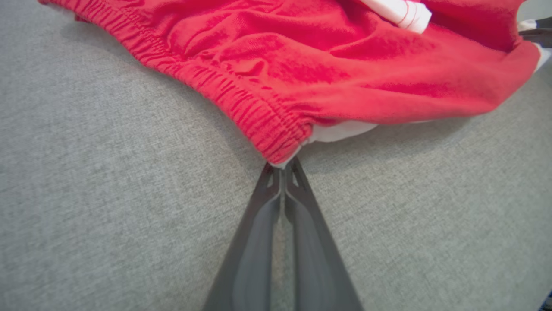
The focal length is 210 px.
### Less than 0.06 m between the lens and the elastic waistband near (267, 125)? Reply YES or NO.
NO

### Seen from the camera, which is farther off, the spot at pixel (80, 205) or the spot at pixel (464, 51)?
Looks like the spot at pixel (464, 51).

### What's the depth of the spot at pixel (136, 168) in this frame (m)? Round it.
About 0.10 m.

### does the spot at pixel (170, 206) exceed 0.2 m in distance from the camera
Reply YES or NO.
NO

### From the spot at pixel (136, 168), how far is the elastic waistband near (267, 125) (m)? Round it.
~0.07 m

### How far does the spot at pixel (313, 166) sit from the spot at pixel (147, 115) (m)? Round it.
Just about 0.09 m.

